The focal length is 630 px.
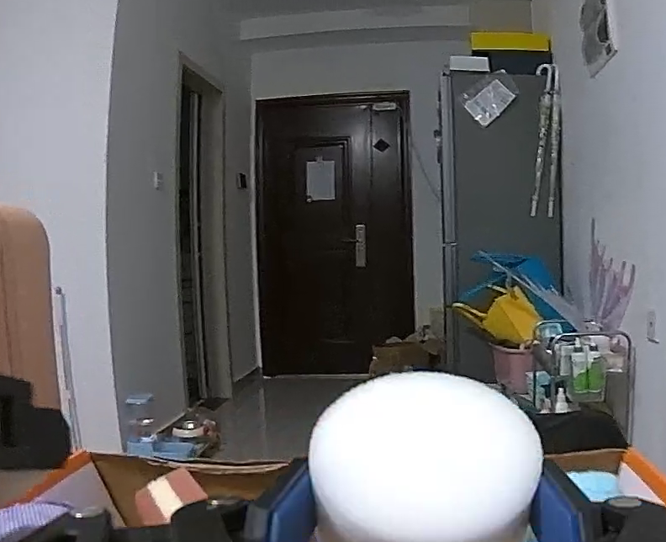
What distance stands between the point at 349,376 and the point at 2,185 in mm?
2892

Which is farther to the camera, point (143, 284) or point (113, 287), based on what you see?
point (143, 284)

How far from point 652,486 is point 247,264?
14.840ft

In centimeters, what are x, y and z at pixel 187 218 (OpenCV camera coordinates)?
(-89.4, -32.8, 378.0)

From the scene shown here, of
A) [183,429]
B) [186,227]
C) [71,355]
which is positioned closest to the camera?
[71,355]

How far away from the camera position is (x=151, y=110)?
307.5 centimetres

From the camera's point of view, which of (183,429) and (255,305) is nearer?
(183,429)

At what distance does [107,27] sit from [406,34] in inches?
103.16

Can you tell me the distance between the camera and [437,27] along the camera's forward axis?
171.53 inches

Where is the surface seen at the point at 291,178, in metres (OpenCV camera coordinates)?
(-0.327, -0.712, 4.786)

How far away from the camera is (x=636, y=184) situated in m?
1.72

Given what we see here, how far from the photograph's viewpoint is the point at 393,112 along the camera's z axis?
4666 millimetres

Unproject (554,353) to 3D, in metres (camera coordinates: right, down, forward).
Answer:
(0.671, 0.246, 1.810)

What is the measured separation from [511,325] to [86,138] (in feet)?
6.57

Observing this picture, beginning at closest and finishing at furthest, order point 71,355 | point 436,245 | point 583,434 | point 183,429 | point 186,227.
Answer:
point 583,434 < point 71,355 < point 183,429 < point 186,227 < point 436,245

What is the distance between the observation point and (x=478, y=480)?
0.398 ft

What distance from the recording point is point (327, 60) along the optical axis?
4704 millimetres

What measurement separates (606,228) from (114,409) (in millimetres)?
2167

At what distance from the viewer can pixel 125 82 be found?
277.8 centimetres

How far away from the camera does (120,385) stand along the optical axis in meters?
2.71

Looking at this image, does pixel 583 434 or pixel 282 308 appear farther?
pixel 282 308

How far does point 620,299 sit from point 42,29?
9.106 ft

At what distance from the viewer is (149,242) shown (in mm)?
3097
